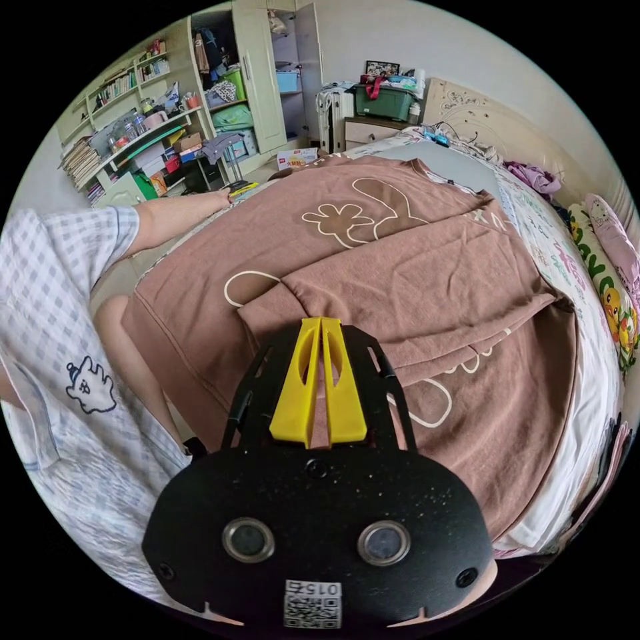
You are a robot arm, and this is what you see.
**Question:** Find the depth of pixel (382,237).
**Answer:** I'd say 10.8 in.

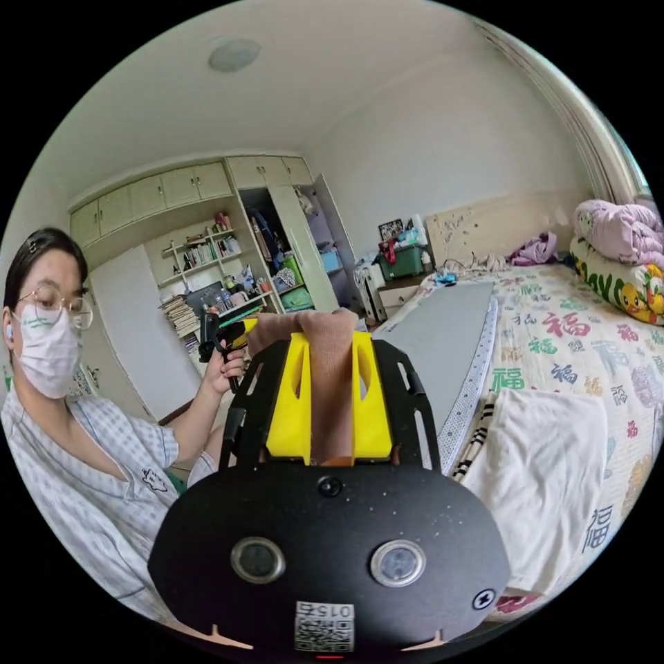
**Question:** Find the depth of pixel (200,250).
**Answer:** I'd say 90.7 in.

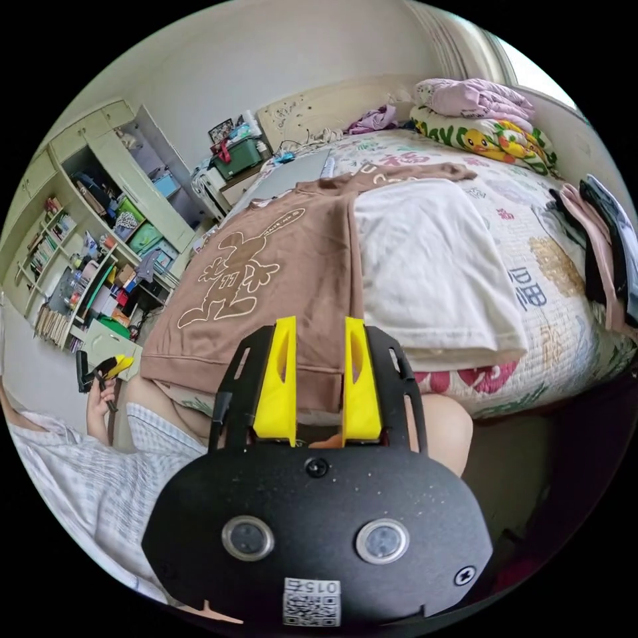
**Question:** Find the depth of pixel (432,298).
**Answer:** I'd say 8.8 in.

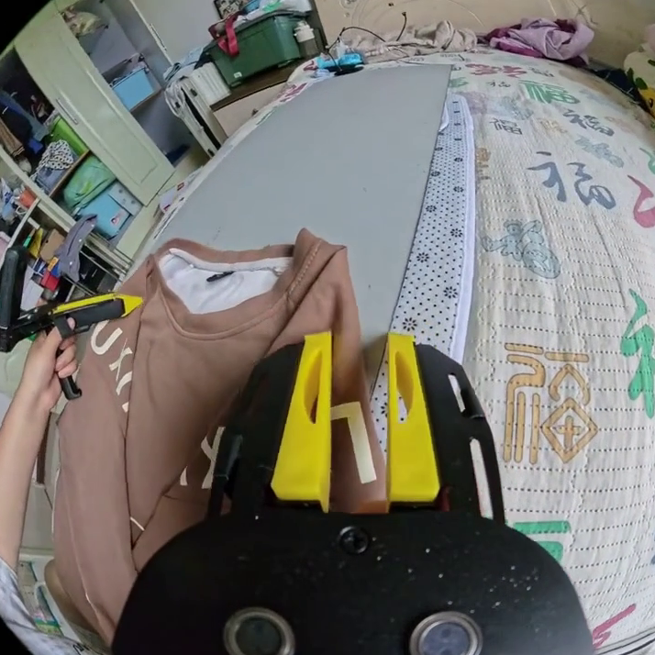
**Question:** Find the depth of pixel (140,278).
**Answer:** I'd say 13.5 in.

